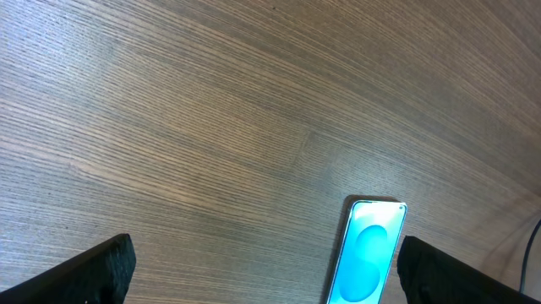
Which side would I find the phone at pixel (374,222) on relative to my fingers, left or right?
Answer: right
Moving forward 6.7 cm along where it's aimed, does the hand stay short of the phone? True or false?
Answer: true
